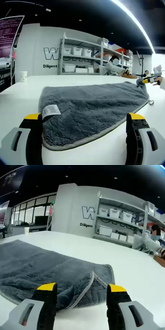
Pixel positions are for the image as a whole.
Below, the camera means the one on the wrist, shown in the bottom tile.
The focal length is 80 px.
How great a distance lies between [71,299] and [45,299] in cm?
7.2

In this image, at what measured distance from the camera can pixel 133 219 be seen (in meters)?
2.148

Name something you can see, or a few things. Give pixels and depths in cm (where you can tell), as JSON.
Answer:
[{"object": "towel", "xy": [40, 266], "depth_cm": 23.1}, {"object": "brown box", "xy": [164, 261]}]

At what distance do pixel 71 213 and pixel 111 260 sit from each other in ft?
8.596

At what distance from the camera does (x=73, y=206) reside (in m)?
2.510

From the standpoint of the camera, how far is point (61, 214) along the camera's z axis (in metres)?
2.590

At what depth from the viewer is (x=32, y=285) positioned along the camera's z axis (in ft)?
0.440

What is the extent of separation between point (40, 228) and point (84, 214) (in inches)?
68.80

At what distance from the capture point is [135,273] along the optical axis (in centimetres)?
29.6

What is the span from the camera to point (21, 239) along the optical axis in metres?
0.505

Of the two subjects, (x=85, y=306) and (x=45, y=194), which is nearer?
(x=85, y=306)

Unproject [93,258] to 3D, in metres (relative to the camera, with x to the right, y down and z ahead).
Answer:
(0.056, 0.058, 0.399)

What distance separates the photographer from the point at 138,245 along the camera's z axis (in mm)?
1100

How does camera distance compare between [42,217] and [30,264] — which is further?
[42,217]

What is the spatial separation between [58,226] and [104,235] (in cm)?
174.5

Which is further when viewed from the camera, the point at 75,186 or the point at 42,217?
the point at 42,217

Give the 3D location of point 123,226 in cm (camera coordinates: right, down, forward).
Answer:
(146.9, -74.5, 231.4)

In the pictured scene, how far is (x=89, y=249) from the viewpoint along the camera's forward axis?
0.529m
